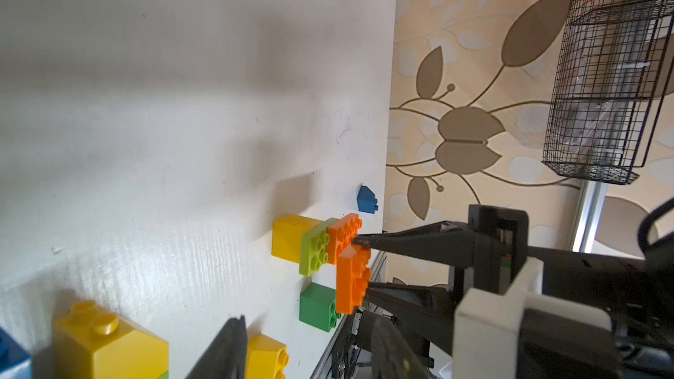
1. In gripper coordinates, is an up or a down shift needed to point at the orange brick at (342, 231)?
down
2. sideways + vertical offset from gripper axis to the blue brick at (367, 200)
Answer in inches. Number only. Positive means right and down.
+3.9, +6.3
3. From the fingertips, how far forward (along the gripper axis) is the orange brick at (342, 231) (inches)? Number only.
5.4
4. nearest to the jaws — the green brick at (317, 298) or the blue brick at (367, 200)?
green brick
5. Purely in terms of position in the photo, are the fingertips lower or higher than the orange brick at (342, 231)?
lower
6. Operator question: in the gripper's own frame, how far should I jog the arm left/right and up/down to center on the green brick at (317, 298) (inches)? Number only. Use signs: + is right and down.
+0.3, +6.7
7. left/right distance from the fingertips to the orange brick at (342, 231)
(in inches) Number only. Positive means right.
+1.1
